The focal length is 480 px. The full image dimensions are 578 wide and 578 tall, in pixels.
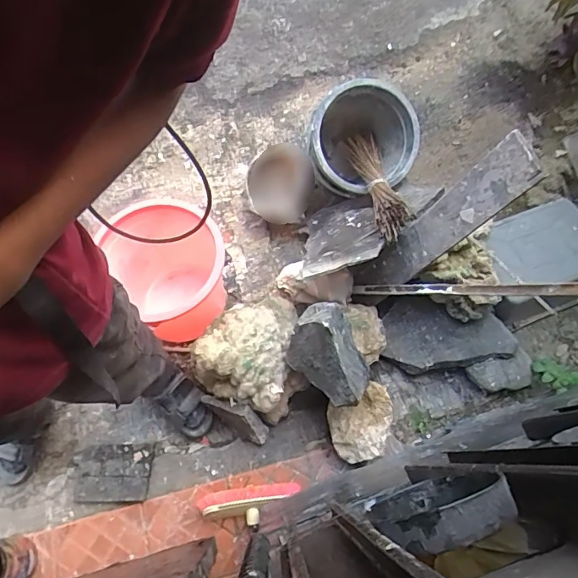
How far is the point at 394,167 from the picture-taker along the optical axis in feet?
4.459

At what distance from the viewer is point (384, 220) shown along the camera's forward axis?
3.576 ft

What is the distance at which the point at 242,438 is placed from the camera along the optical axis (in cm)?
113.9

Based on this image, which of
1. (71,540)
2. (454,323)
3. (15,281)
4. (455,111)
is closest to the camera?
(15,281)

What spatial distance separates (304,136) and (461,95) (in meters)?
0.616

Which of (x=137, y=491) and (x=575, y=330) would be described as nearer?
(x=137, y=491)

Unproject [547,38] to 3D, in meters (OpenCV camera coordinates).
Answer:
(0.985, -0.956, 1.813)

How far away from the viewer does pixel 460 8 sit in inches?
72.93

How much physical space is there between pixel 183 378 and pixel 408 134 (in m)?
0.896

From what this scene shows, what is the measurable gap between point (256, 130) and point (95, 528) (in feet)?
3.972

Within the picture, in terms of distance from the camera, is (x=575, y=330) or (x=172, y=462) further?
(x=575, y=330)

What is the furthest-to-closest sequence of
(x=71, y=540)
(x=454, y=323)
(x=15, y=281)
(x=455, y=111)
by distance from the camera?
(x=455, y=111) > (x=454, y=323) > (x=71, y=540) > (x=15, y=281)

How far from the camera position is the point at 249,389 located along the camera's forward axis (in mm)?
1047

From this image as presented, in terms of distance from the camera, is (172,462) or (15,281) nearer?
(15,281)

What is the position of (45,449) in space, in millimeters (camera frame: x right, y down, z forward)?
(-585, 386, 1141)

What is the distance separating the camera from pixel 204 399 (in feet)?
3.768

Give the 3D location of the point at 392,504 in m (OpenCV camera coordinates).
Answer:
(0.088, 0.183, 0.405)

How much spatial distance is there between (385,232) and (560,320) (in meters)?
0.591

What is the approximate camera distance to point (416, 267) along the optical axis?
109.1 centimetres

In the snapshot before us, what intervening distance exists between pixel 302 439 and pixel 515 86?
143.7 centimetres

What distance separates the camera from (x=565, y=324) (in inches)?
50.34

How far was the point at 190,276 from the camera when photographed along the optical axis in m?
1.337

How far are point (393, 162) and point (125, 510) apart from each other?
3.704 ft
